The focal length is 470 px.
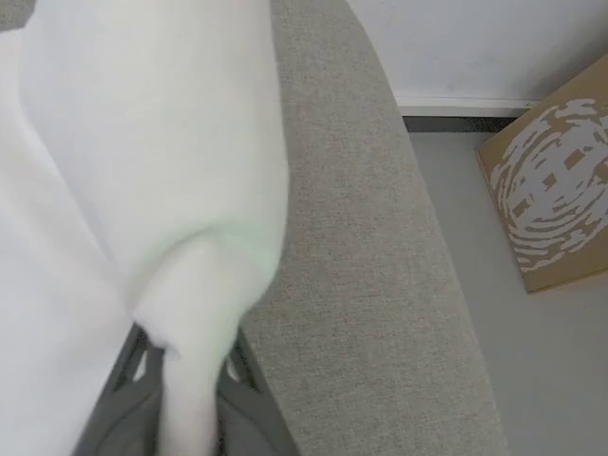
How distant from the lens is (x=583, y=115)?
0.693 metres

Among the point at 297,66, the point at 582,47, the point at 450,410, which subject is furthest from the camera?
the point at 582,47

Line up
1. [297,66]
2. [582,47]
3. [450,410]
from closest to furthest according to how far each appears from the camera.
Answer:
[450,410] → [297,66] → [582,47]

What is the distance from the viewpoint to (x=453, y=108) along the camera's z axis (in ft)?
2.522

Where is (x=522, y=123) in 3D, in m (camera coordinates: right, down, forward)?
(0.299, -0.146, 0.757)

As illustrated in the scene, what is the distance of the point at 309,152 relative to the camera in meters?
0.262

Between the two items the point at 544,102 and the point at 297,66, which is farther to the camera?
the point at 544,102

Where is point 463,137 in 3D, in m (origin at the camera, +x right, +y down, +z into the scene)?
(0.242, -0.141, 0.831)

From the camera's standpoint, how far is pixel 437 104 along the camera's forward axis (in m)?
0.755

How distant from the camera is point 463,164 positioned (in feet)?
2.656

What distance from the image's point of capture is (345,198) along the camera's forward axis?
259 mm

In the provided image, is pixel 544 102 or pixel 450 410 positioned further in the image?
pixel 544 102

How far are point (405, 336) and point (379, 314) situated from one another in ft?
0.053

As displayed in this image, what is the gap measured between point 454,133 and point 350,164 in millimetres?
602

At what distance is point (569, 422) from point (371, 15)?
0.591m

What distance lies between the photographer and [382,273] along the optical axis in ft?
0.817

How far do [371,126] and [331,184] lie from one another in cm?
5.8

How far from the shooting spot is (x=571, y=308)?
2.568 feet

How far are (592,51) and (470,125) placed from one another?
17.0 cm

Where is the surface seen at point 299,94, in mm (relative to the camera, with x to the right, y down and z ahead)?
(-4, -76, 280)

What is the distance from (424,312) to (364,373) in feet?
0.166

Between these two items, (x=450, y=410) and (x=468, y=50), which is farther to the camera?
(x=468, y=50)

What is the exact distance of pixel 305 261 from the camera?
0.231 meters
